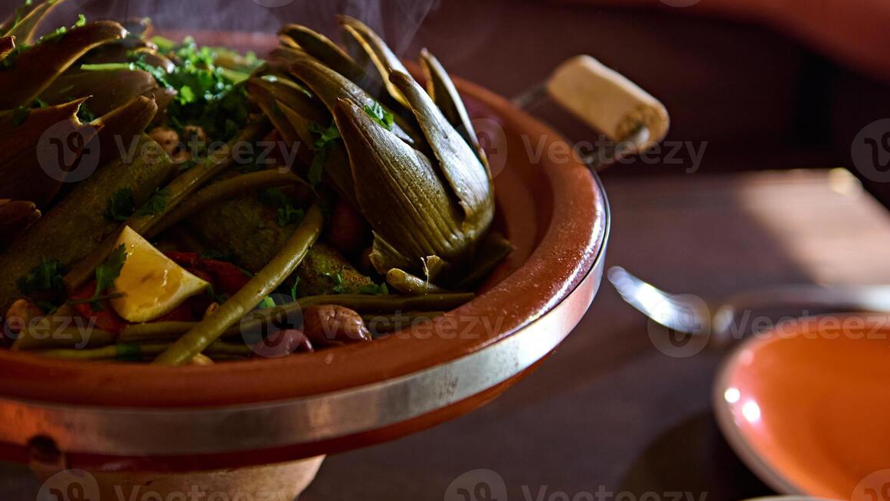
Q: Roughly how far is the steamed vegetable pile seen at [181, 196] from the green bean seen at [365, 305] in the actual scene in centimetres?
A: 7.5 cm
Q: Estimate how far from the lens the steamed vegetable pile seen at [181, 196] is. Measure in centimetres.
A: 51.5 cm
Q: Give me the depth of the green bean seen at [365, 305]. Measure in centimetres.
A: 49.9 cm
